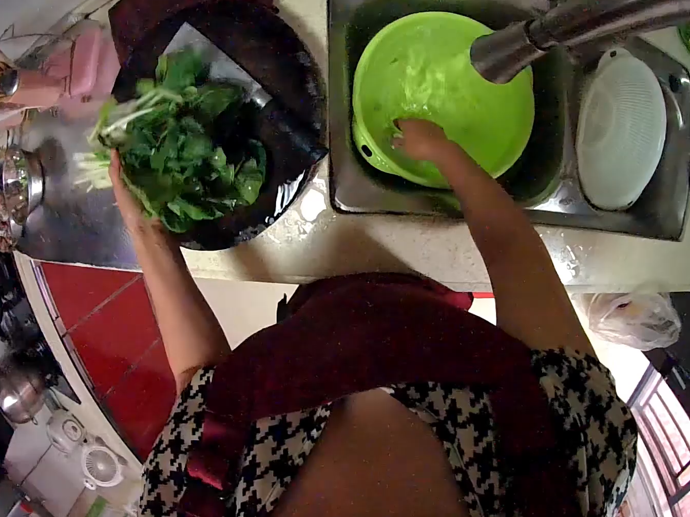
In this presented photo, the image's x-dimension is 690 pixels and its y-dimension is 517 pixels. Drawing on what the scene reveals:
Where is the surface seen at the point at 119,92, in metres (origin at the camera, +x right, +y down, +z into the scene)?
(-0.348, -0.257, 0.343)

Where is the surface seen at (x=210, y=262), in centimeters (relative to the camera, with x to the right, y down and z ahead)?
(-23.2, 0.7, 51.0)

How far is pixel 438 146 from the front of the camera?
43.8 cm

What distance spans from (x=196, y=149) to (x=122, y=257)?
42.0 centimetres

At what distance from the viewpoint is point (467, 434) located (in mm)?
153

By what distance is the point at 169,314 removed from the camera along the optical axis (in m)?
0.34

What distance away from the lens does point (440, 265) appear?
0.45m

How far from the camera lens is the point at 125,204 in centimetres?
31.6

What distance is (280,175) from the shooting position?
39.8 centimetres

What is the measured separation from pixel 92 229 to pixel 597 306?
1.08 meters

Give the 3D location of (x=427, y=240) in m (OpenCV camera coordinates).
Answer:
(0.120, -0.026, 0.450)

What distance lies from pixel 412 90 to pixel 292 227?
12.51 inches

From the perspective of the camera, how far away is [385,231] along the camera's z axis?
0.46m

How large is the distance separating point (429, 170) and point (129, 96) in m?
0.49

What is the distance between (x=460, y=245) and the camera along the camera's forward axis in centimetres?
44.6

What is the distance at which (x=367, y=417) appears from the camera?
18.5 centimetres

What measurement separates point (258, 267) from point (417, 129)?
0.34 meters
